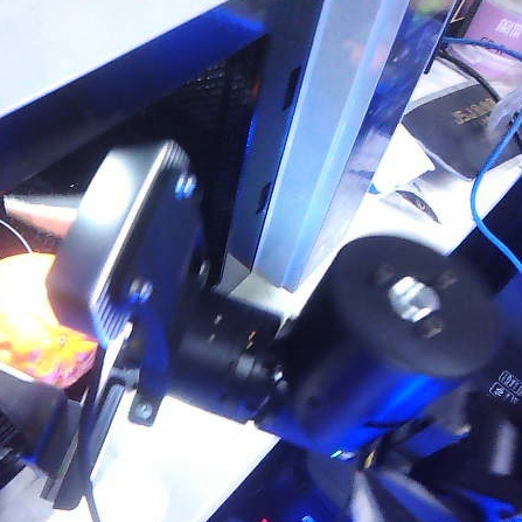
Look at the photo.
the orange located at [9, 322] forward offset from the fingertips along the approach axis (centimeters) ... 13
lateral correction for the orange located at [9, 322] (centimeters; use signs: + is right) ... -8
